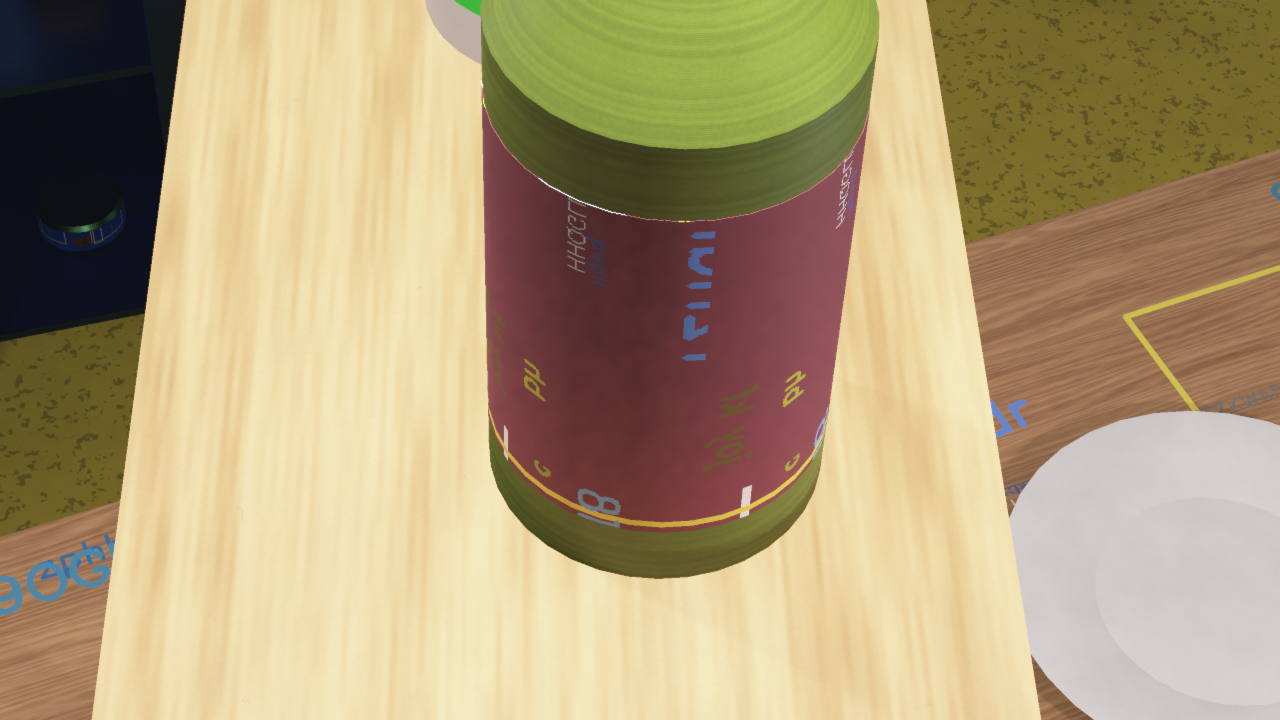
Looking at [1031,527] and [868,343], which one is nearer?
[868,343]

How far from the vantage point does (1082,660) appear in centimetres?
109.5

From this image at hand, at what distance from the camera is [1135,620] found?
1119 millimetres

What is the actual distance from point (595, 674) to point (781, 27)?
138 millimetres

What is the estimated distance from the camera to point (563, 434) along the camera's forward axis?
1.561ft

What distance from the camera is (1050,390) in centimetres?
121.2

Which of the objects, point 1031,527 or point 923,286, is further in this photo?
point 1031,527

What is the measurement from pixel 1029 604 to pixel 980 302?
19.2 centimetres

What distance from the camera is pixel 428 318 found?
544mm

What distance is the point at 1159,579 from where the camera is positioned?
1.14m

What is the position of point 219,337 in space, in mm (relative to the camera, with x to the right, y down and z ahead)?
(-89, -5, 539)

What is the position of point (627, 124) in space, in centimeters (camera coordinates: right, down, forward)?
(-0.2, -3.8, 41.3)

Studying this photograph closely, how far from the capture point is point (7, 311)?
96.49 inches

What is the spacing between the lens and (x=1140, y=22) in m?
2.80

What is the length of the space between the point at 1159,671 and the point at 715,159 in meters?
0.74

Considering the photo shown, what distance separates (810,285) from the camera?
453 mm

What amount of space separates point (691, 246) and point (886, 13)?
0.20m

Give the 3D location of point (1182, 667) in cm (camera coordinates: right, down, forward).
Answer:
(23.5, 13.3, 110.3)

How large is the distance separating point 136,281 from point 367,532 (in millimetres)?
2027

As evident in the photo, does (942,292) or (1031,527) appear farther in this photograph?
(1031,527)

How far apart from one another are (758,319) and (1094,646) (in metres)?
0.69
